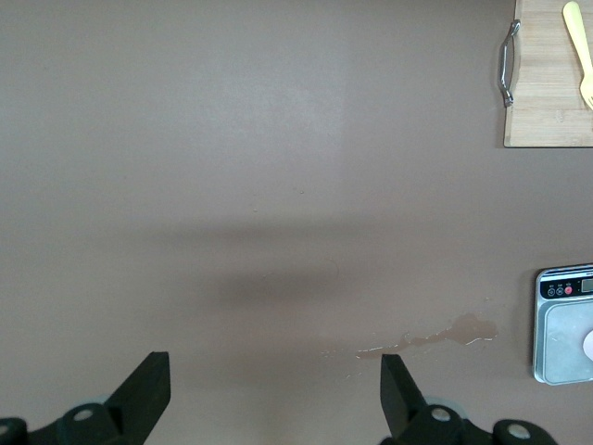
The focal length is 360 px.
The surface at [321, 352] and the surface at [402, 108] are 40.5 cm apart.
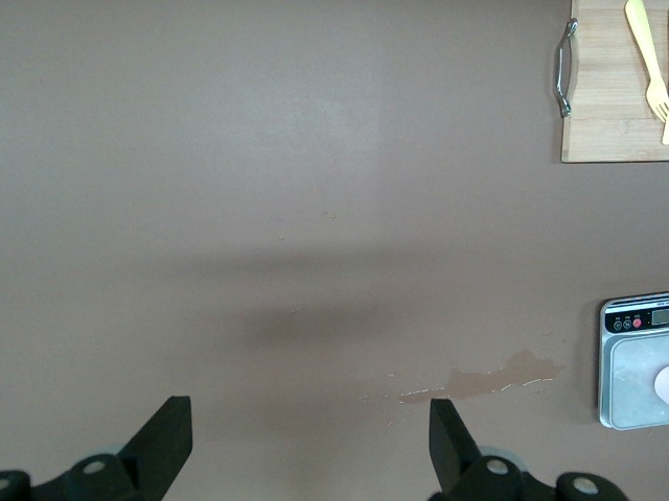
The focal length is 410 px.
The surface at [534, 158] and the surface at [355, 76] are 26.4 cm apart.
